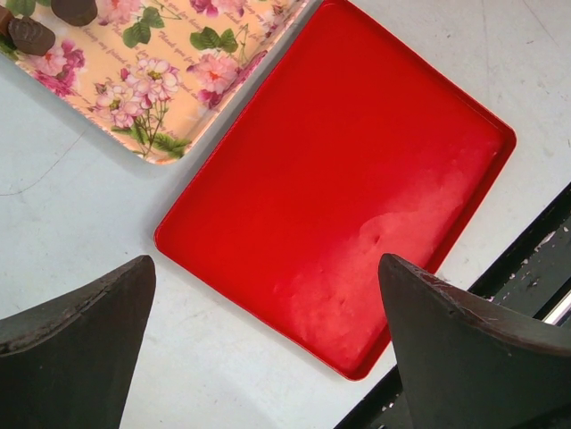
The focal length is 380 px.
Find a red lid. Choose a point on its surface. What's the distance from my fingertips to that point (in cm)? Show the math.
Where the fingertips would meet: pixel (265, 261), depth ≈ 14.9 cm
Red lid: pixel (346, 174), depth ≈ 31.3 cm
Ahead = object depth - fingertip depth = 31.3 - 14.9 = 16.4 cm
Right of the fingertips ≈ 6.3 cm
Down from the fingertips ≈ -5.1 cm
Total distance = sqrt(ahead^2 + right^2 + down^2) = sqrt(16.4^2 + 6.3^2 + (-5.1)^2) = 18.3 cm
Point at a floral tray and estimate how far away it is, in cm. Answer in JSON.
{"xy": [147, 69], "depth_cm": 29.7}
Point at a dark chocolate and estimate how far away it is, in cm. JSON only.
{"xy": [34, 39], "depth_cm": 27.6}
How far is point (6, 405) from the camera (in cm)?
6.5
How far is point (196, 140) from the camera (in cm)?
28.8
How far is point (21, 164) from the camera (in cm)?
28.9
